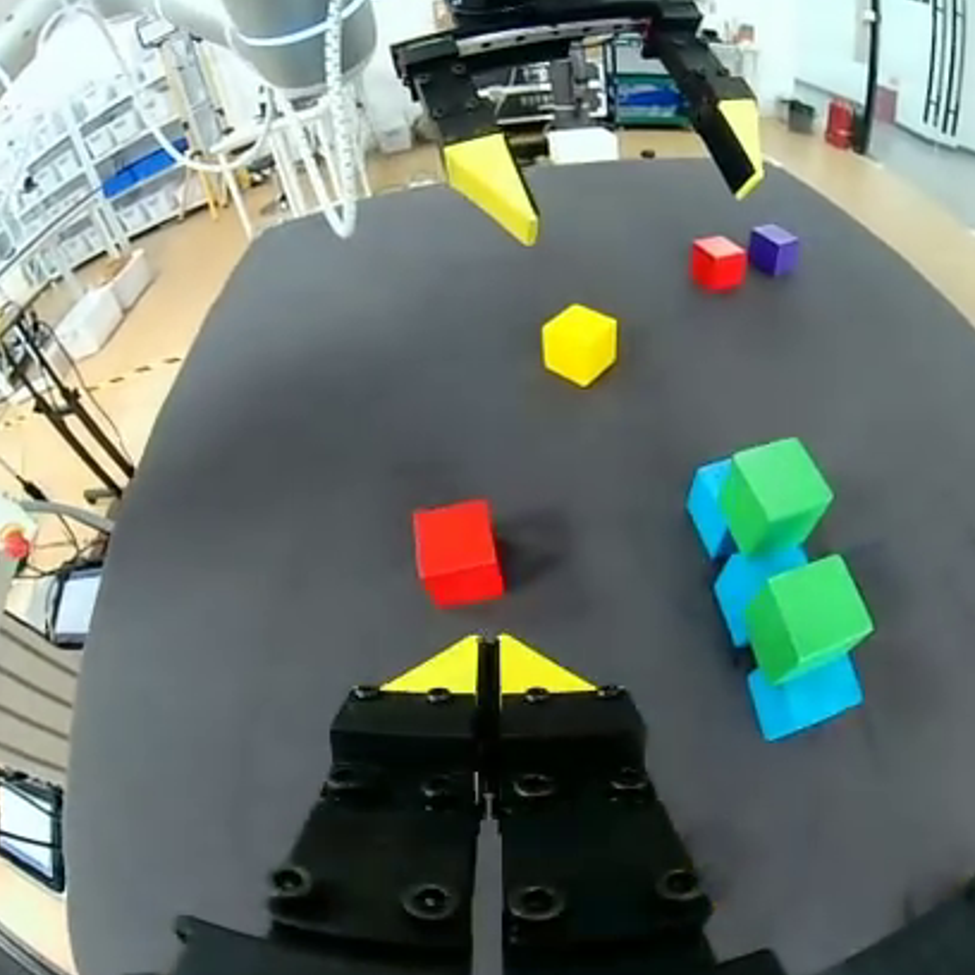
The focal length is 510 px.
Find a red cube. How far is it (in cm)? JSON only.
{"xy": [457, 550], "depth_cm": 19.0}
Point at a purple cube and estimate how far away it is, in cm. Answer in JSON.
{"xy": [773, 249], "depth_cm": 32.8}
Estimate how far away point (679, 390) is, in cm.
27.3
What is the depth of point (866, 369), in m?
0.269
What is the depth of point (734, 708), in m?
0.163
